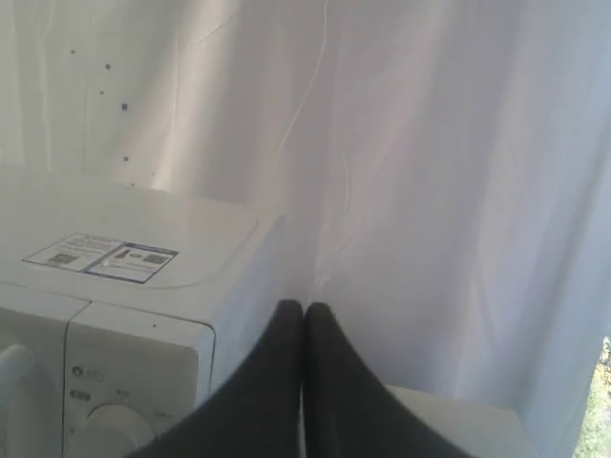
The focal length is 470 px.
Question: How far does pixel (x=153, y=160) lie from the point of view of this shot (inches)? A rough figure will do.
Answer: About 30 inches.

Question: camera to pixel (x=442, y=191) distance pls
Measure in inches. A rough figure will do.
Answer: About 27 inches.

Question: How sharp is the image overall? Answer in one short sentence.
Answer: The image is soft and a little hazy, with the dark shape at the bottom centre blurred.

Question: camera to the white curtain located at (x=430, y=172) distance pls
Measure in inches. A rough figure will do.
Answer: About 27 inches.

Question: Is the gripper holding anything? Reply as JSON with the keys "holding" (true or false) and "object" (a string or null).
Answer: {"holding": false, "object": null}

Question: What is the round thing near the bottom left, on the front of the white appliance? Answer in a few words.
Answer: A white control knob

